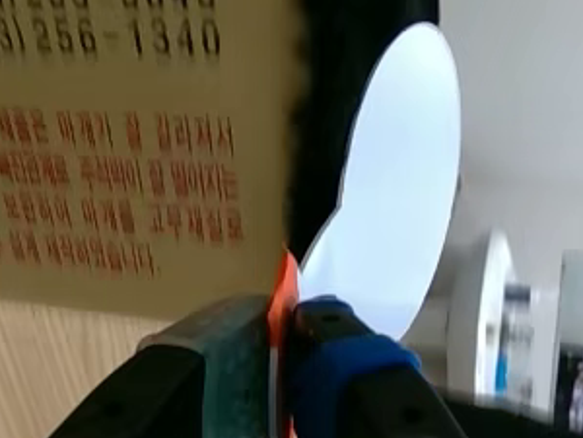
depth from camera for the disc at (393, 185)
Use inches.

6.6 inches.

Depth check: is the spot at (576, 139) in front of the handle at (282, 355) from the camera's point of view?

No.

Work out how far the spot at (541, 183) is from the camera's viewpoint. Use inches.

95.5 inches.

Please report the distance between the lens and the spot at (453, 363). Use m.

2.109 metres.

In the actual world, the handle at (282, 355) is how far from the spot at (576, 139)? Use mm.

2132 millimetres.

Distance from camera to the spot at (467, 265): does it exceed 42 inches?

Yes.

